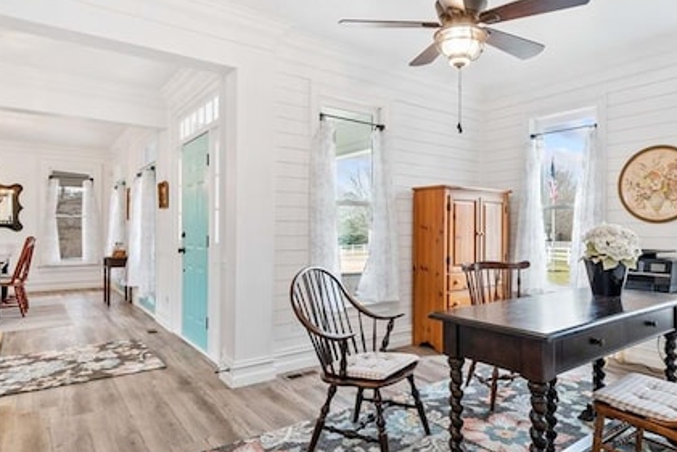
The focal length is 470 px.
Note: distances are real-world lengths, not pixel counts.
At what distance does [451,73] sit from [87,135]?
6.63 m

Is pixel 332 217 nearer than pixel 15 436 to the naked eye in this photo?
No

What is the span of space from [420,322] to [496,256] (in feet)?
3.69

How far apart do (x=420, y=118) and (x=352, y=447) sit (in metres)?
3.56

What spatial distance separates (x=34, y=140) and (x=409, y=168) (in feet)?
25.1

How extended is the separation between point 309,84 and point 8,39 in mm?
2695

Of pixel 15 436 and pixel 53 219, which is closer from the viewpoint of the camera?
pixel 15 436

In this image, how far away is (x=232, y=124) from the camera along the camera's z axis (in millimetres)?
3963

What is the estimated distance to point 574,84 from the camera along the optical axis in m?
4.51

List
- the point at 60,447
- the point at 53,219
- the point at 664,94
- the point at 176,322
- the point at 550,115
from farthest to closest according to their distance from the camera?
the point at 53,219 > the point at 176,322 > the point at 550,115 > the point at 664,94 > the point at 60,447

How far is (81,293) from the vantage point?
9.40m

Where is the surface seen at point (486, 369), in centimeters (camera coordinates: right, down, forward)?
(131, 126, 398)

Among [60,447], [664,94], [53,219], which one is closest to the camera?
[60,447]

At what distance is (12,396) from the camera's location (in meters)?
3.83

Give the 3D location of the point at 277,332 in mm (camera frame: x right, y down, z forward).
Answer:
(-504, 922, 4190)

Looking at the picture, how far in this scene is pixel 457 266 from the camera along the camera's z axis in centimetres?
456

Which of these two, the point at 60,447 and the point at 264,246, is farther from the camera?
the point at 264,246

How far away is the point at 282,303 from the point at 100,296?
590 cm

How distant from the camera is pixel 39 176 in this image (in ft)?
31.8

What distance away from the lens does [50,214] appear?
9.77 meters

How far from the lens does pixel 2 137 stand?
9096mm

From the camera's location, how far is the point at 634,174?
13.1 ft

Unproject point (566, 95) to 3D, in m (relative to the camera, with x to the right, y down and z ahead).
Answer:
(2.41, -1.37, 4.60)
